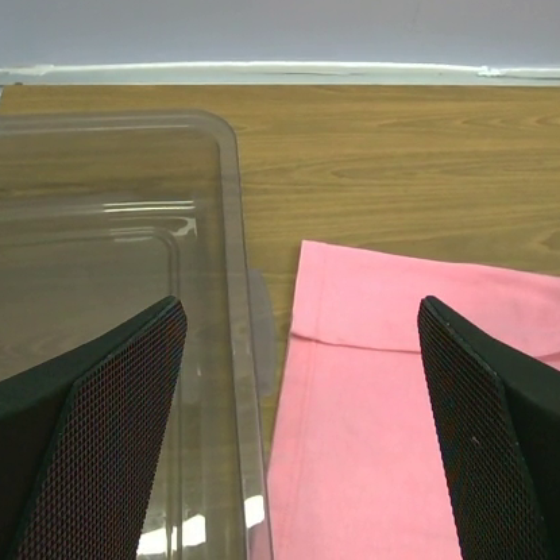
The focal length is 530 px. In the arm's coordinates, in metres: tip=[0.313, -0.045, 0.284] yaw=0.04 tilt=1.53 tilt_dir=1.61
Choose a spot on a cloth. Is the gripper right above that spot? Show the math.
Cloth: at (358, 485)
Spot straight below the gripper: (281, 499)
Offset right in the picture ~ 0.054 m
Offset up in the picture ~ 0.010 m
Picture right, in the arm's axes = (cos(yaw), sin(yaw)) = (cos(0.04), sin(0.04)) = (0.999, 0.040)
Picture up, in the arm's axes = (-sin(yaw), cos(yaw)) = (-0.040, 0.999)
Move = offset right * picture right + offset up * picture up = 0.054 * (0.999, 0.040) + 0.010 * (-0.040, 0.999) = (0.054, 0.012) m
Target = tip + move = (0.313, -0.045) + (0.054, 0.012) = (0.367, -0.033) m
Distance to move = sqrt(0.054**2 + 0.012**2) = 0.055 m
Lined up (within 0.02 m)? 0.055 >= 0.02, so no
